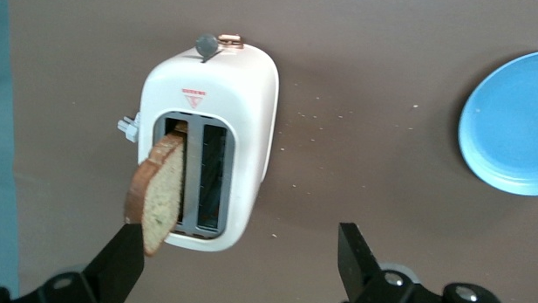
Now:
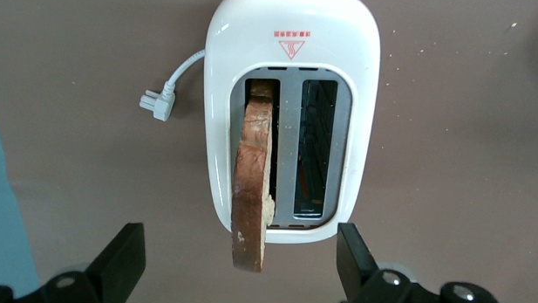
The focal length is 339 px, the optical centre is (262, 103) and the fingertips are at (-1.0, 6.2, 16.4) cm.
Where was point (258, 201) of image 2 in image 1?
[141, 198]
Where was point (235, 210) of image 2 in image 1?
[127, 202]
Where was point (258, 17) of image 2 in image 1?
[172, 78]
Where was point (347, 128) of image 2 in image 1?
[232, 164]
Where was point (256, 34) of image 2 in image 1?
[171, 89]
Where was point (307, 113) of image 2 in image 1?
[216, 149]
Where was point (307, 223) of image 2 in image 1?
[205, 234]
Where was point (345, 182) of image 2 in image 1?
[232, 205]
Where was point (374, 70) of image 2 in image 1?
[251, 124]
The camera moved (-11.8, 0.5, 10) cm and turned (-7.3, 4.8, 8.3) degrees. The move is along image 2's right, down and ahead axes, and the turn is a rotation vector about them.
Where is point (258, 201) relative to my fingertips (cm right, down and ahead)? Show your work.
Match in image 1: (141, 198)
Lens distortion: small
Corrected for the turn = (141, 198) rotated by (7.3, -4.8, -8.3) degrees = (124, 174)
Parallax in x = 124 - 258 = -134 px
Pixels from centre = 124 - 262 = -138 px
Depth = (focal length × move right - pixels from centre × move ahead) / parallax = (339 × (-11.8) - (-138) × 10) / (-134) = (-4000.2 - (-1380)) / (-134) = -2620.2 / (-134) = 19.6 cm
Right of the camera = (x - centre x) × depth / focal length = (258 - 262) × 19.6 / 339 = -0.2 cm
Down from the camera = (y - centre y) × depth / focal length = (201 - 103) × 19.6 / 339 = 5.7 cm
From the fingertips = (right, down, depth) - fingertips = (-0.2, 5.7, 19.6) - (-1.0, 6.2, 16.4) = (0.8, -0.5, 3.2) cm
If I closed now, would that point be between the fingertips? no
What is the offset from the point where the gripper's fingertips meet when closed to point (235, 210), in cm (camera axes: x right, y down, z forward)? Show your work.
Match in image 1: (127, 202)
Lens distortion: small
Corrected for the turn = (127, 202) rotated by (7.3, -4.8, -8.3) degrees = (111, 180)
Parallax in x = 111 - 235 = -124 px
Pixels from centre = 111 - 262 = -151 px
Depth = (focal length × move right - pixels from centre × move ahead) / parallax = (339 × (-11.8) - (-151) × 10) / (-124) = (-4000.2 - (-1510)) / (-124) = -2490.2 / (-124) = 20.1 cm
Right of the camera = (x - centre x) × depth / focal length = (235 - 262) × 20.1 / 339 = -1.6 cm
Down from the camera = (y - centre y) × depth / focal length = (210 - 103) × 20.1 / 339 = 6.3 cm
From the fingertips = (right, down, depth) - fingertips = (-1.6, 6.3, 20.1) - (-1.0, 6.2, 16.4) = (-0.6, 0.1, 3.7) cm
If I closed now, would that point be between the fingertips? no
